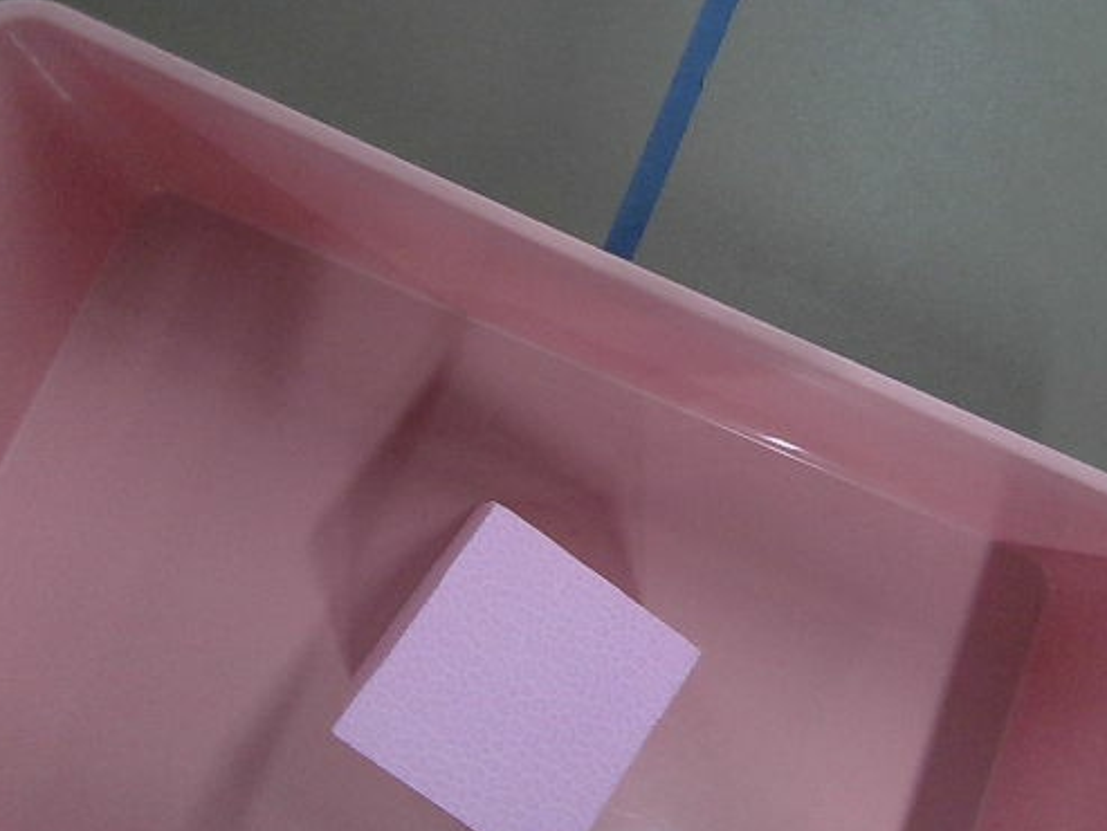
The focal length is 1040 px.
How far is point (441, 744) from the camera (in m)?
0.232
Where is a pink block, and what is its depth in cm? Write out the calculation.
Position in the image: (519, 681)
Endpoints: (438, 803), (596, 574)
Span in the image = sqrt((596 - 438)**2 + (803 - 574)**2) = 278 px
Actual span ~ 6.0 cm
Distance from the camera = focal length * actual span / span in the image = 1040 * 6.0 / 278 = 22.4 cm
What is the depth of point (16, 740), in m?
0.272
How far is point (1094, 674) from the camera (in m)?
0.306
